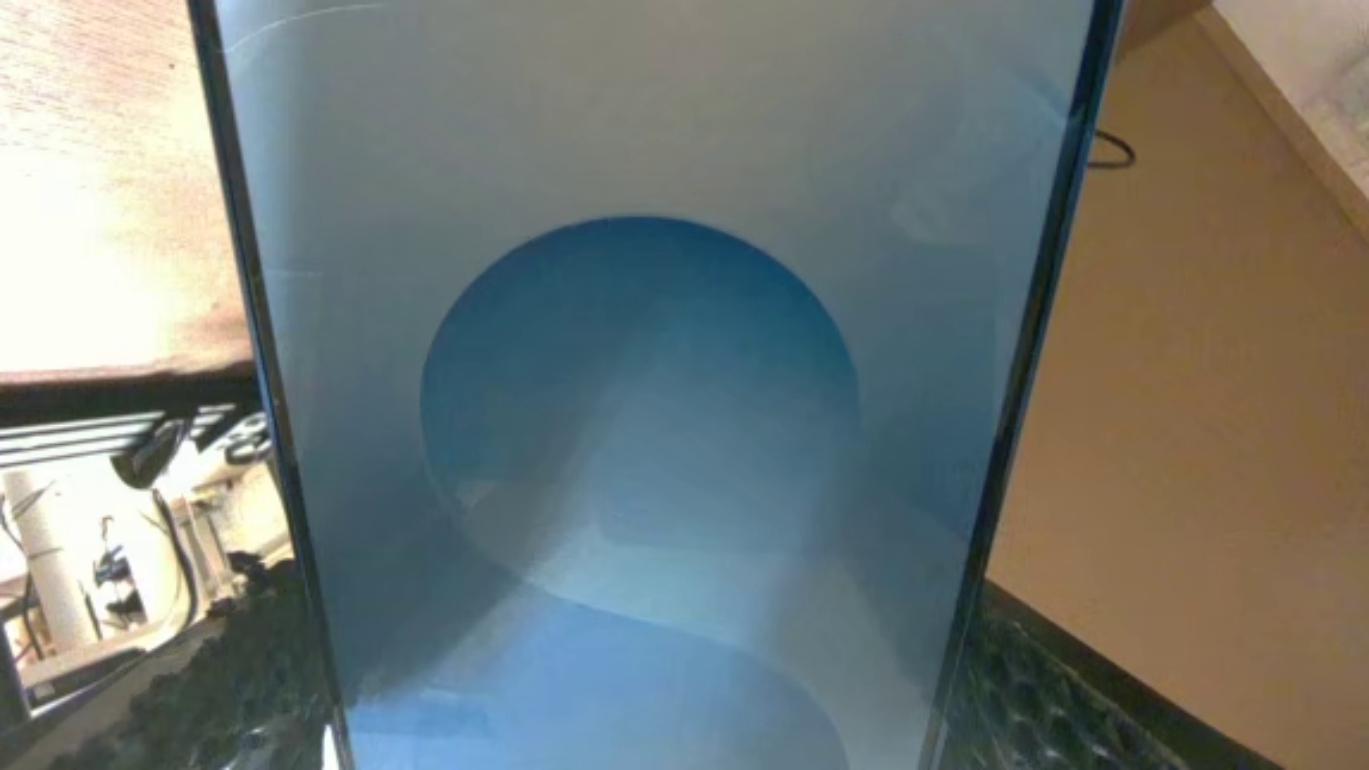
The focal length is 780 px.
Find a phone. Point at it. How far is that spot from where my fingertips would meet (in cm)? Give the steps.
Where the fingertips would meet: pixel (642, 616), depth ≈ 9.5 cm
Phone: pixel (652, 153), depth ≈ 6.6 cm
Ahead = object depth − fingertip depth = 6.6 − 9.5 = -2.9 cm
Right of the fingertips ≈ 0.1 cm
Down from the fingertips ≈ -5.0 cm
Distance = √(ahead² + right² + down²) = √((-2.9)² + 0.1² + (-5.0)²) = 5.8 cm
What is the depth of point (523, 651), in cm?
8.7
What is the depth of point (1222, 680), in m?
0.766
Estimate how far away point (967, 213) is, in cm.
6.7
